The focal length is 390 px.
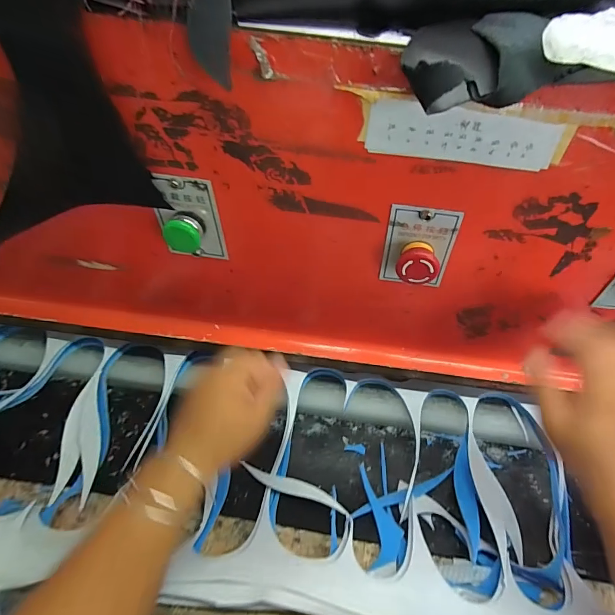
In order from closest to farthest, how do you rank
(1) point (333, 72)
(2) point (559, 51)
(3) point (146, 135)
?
(2) point (559, 51) < (1) point (333, 72) < (3) point (146, 135)

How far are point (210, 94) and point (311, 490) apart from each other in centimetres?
39.9

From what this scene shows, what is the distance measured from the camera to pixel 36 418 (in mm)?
545

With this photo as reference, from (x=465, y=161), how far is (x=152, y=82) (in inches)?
8.90

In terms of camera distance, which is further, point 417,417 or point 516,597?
point 417,417

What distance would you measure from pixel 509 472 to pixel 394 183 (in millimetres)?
402

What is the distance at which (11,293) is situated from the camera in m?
0.564

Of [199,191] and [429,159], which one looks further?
[199,191]

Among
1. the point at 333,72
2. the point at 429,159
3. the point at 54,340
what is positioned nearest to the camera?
the point at 333,72

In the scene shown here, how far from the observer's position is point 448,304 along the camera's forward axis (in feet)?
1.700

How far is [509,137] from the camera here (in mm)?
260

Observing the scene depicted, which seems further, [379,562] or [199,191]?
[379,562]

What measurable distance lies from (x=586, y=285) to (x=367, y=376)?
27.5 cm

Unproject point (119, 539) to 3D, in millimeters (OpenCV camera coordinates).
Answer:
(-129, 162, 285)

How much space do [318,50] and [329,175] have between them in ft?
0.288

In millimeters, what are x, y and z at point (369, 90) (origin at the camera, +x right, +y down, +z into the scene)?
(42, -143, 256)

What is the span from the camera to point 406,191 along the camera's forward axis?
310 millimetres

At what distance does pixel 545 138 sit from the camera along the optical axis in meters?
0.256

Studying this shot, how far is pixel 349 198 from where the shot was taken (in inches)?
12.84

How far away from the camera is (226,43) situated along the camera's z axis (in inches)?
9.85

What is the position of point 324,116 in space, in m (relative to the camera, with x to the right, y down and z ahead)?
(0.014, -0.135, 0.278)

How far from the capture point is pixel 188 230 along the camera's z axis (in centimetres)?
36.5

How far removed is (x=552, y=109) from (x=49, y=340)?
0.614m
